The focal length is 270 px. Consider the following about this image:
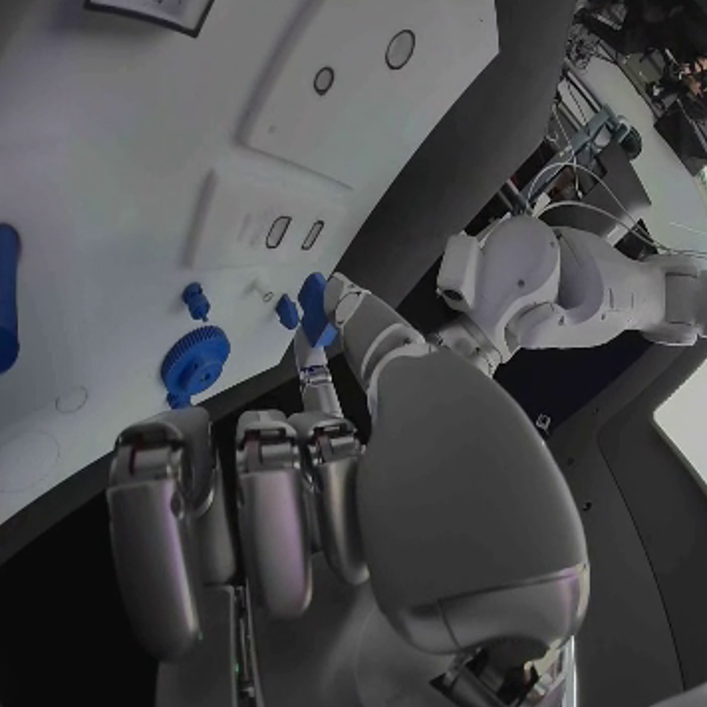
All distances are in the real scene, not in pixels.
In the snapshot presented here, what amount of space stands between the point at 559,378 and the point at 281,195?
3352 mm

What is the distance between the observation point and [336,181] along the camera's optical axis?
7.15 inches

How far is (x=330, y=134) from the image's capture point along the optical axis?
0.465 ft

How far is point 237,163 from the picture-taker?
0.395ft

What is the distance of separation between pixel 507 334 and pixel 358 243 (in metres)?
0.18

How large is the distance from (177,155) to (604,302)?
337 millimetres

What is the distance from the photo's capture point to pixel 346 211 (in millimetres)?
217

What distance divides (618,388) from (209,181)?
3.46m

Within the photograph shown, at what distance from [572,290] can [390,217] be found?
0.695ft

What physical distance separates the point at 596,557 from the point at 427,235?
1.93 meters

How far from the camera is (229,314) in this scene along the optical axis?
213mm

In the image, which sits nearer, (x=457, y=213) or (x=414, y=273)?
(x=457, y=213)

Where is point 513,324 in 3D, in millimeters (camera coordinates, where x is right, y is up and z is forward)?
(146, 24, 217)

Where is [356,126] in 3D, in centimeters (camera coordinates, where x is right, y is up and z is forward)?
(-0.1, 11.7, 15.0)

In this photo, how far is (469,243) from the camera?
8.15 inches

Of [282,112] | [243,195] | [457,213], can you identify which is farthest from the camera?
[457,213]

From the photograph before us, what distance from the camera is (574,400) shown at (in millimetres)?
2416

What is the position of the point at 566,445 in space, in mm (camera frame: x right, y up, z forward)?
(2251, -747, 2166)

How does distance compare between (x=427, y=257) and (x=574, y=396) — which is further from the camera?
(x=574, y=396)

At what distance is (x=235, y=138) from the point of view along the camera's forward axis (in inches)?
4.34

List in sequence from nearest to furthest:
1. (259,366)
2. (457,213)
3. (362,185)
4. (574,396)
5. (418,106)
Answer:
(418,106), (362,185), (259,366), (457,213), (574,396)

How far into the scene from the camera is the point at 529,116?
0.29m
